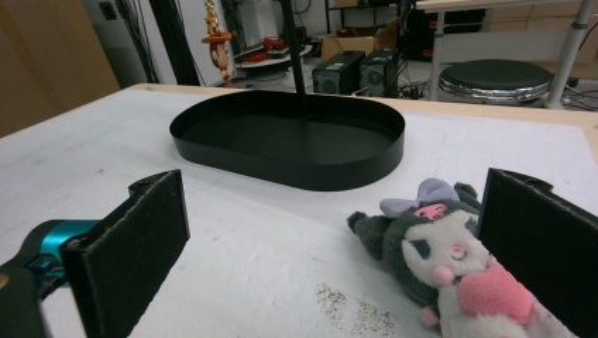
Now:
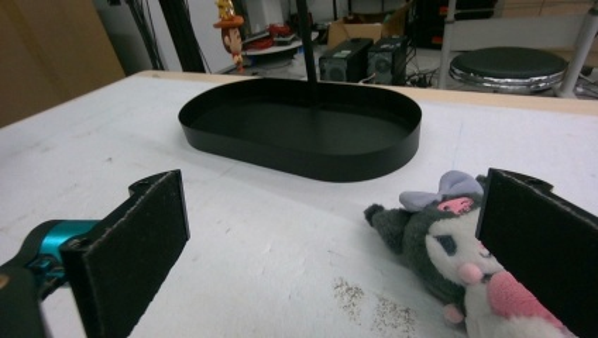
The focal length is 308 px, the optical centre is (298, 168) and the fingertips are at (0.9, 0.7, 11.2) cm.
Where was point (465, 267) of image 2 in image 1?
[438, 270]
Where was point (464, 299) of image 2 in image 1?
[438, 301]
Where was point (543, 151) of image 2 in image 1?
[522, 159]
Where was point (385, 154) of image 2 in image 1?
[370, 163]
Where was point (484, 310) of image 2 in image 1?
[454, 310]
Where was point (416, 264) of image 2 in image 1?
[394, 268]
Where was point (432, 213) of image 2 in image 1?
[408, 219]
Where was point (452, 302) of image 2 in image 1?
[427, 304]
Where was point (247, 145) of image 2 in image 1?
[236, 156]
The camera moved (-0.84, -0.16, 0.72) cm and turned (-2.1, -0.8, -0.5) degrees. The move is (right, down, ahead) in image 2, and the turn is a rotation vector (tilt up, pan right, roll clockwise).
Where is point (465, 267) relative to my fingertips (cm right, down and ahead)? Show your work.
In image 1: (438, 270)
Lens distortion: small
Corrected for the turn = (438, 270) rotated by (2.1, 0.8, 0.5) degrees = (441, 259)
Parallax in x = 441 - 465 = -24 px
Pixels from centre = 441 - 298 = 143 px
Depth = (focal length · move right - pixels from centre · move ahead) / parallax = (308 · (-0.84) - 143 · 0.72) / (-24) = (-258.72 - 102.96) / (-24) = -361.68 / (-24) = 15.1 cm
Right of the camera = (x - centre x) · depth / focal length = (465 - 298) · 15.1 / 308 = 8.2 cm
Down from the camera = (y - centre y) · depth / focal length = (267 - 168) · 15.1 / 308 = 4.9 cm
Offset = (right, down, depth) - fingertips = (8.2, 4.9, 15.1) - (0.9, 0.7, 11.2) = (7.3, 4.2, 3.9) cm
Between the fingers? no
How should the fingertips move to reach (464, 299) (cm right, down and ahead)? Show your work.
In image 1: (438, 301)
Lens distortion: small
Corrected for the turn = (438, 301) rotated by (2.1, 0.8, 0.5) degrees = (440, 290)
Parallax in x = 440 - 464 = -24 px
Pixels from centre = 440 - 298 = 142 px
Depth = (focal length · move right - pixels from centre · move ahead) / parallax = (308 · (-0.84) - 142 · 0.72) / (-24) = (-258.72 - 102.24) / (-24) = -360.96 / (-24) = 15.0 cm
Right of the camera ≈ 8.2 cm
Down from the camera ≈ 6.5 cm
Offset = (right, down, depth) - fingertips = (8.2, 6.5, 15.0) - (0.9, 0.7, 11.2) = (7.3, 5.8, 3.8) cm
Between the fingers? no
